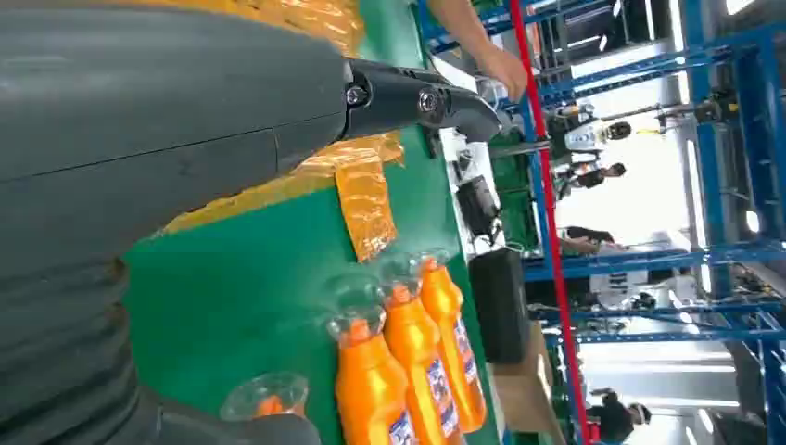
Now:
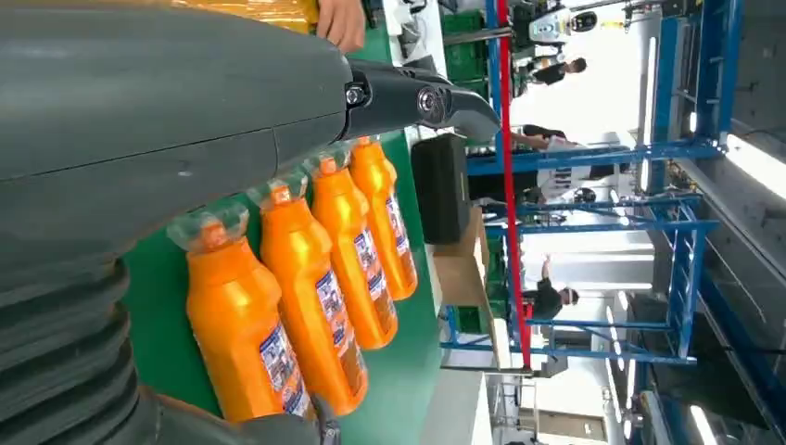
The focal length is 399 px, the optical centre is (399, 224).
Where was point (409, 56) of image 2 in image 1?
[463, 177]
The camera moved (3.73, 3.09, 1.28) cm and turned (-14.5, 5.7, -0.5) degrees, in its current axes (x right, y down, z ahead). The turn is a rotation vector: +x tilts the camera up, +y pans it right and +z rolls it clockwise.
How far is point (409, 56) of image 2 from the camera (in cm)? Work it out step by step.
In image 1: (463, 177)
Lens distortion: small
Corrected for the turn = (463, 177) rotated by (14.5, -5.7, 0.5) degrees = (426, 71)
Disparity in x = 426 - 409 = 17 px
Pixels from centre = 426 - 399 = 27 px
Depth = (focal length * move right - pixels from centre * move ahead) / disparity = (399 * 3.73 - 27 * 1.28) / 17 = (1488.27 - 34.56) / 17 = 1453.71 / 17 = 85.5 cm
